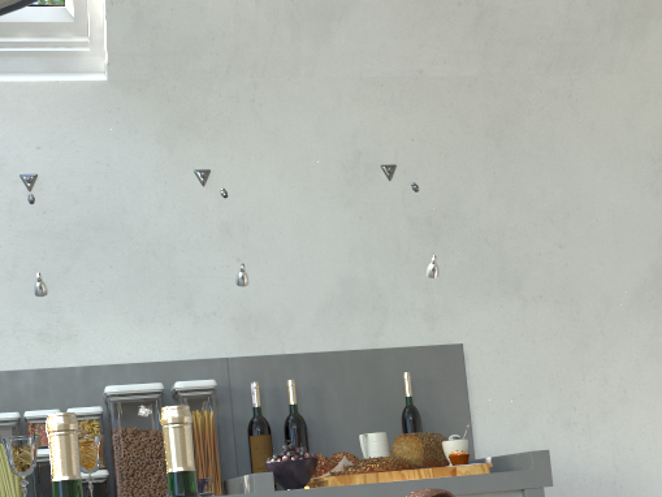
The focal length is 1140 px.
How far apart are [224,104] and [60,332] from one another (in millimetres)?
893

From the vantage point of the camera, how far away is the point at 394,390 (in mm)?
3583

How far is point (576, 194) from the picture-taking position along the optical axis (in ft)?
12.8

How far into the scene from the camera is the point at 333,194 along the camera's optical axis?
3699mm

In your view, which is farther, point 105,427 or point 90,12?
point 90,12

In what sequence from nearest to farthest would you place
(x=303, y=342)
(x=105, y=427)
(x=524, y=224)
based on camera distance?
(x=105, y=427), (x=303, y=342), (x=524, y=224)

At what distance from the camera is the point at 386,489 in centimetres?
293

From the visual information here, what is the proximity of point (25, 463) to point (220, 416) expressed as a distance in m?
0.78

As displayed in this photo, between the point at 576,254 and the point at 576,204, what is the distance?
0.55 feet

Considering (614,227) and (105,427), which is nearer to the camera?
(105,427)

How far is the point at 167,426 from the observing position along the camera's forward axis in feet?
4.15

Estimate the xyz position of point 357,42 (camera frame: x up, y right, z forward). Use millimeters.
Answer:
(638, 90, 3744)

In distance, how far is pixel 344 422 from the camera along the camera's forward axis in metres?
3.52

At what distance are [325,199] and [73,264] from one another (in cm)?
82

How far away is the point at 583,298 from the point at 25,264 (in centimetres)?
180

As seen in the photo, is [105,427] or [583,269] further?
[583,269]

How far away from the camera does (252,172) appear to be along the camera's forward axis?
12.0ft

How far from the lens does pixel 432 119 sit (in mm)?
3840

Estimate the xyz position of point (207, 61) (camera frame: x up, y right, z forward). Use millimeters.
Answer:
(570, -376, 3660)

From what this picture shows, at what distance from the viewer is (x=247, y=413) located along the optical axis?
136 inches

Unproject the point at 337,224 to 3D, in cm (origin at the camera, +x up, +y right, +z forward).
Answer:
(7, 2, 368)

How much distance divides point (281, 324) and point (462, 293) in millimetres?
609

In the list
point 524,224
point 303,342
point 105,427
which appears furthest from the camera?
point 524,224
